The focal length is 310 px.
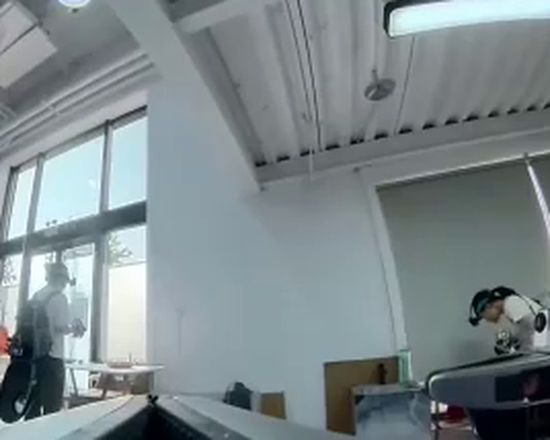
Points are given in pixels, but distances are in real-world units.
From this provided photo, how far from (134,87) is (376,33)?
12.424 feet

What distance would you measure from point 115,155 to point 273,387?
3998 millimetres

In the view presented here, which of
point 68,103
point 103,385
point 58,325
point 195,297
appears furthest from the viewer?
point 68,103

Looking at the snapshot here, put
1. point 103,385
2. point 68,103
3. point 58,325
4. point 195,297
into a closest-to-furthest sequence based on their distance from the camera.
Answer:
point 58,325 < point 103,385 < point 195,297 < point 68,103

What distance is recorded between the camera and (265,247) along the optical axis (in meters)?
3.24

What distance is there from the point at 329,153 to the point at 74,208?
3815 millimetres

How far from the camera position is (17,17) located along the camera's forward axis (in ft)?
10.19

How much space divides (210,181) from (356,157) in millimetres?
1578

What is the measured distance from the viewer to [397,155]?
128.75 inches

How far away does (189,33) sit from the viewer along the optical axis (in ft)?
5.47

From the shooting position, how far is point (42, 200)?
4.49m

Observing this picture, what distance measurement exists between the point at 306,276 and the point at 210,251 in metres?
1.02

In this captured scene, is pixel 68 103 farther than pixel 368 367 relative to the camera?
Yes

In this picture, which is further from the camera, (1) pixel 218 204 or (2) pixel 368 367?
(1) pixel 218 204

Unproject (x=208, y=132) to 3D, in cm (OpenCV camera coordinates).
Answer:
(-48.9, -68.7, 238.9)

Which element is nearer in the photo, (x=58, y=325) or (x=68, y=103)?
(x=58, y=325)

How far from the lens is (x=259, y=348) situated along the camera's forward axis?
2.91 metres

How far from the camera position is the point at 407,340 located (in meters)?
2.86

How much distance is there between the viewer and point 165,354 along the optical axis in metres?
2.92

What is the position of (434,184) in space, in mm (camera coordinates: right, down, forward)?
(1661, -373, 3380)

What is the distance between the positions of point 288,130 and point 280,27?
1106 mm

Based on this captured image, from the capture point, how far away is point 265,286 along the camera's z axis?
311.1 cm

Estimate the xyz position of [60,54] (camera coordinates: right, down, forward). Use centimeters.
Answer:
(-365.7, -322.5, 449.8)
